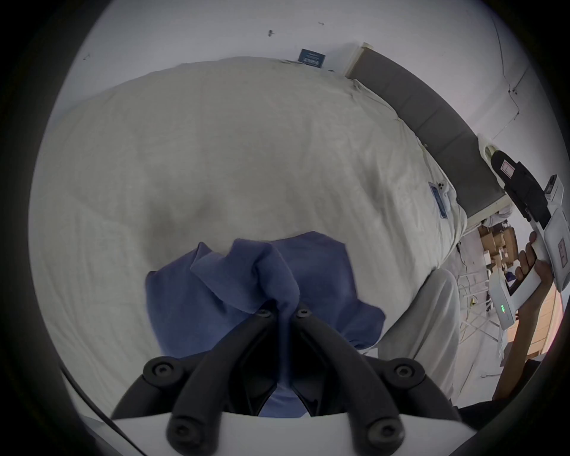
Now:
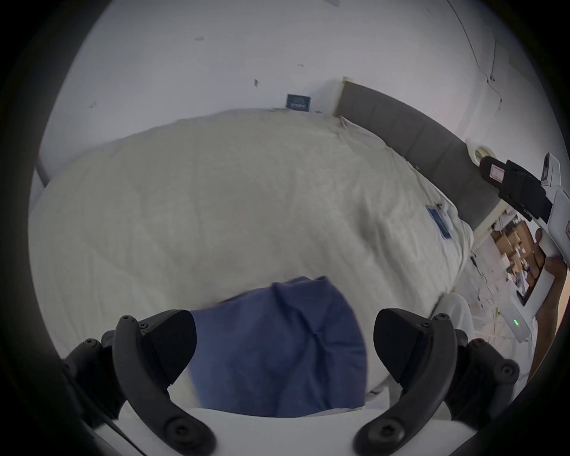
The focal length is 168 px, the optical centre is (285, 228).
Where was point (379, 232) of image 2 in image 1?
[387, 196]
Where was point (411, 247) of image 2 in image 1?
[414, 217]
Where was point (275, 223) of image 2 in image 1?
[289, 170]
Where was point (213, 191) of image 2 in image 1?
[221, 132]
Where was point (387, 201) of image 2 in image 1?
[396, 169]
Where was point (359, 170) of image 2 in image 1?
[371, 134]
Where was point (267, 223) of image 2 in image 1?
[281, 169]
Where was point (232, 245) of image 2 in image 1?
[243, 188]
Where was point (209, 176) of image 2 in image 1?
[216, 116]
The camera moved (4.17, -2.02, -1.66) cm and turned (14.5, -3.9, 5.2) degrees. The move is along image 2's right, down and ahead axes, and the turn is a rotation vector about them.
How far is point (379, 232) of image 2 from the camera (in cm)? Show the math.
In image 1: (387, 196)
Lens distortion: too large to triangulate
Estimated depth ≈ 36.8 cm
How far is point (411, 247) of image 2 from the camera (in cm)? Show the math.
In image 1: (414, 217)
Lens distortion: too large to triangulate
Estimated depth ≈ 36.3 cm
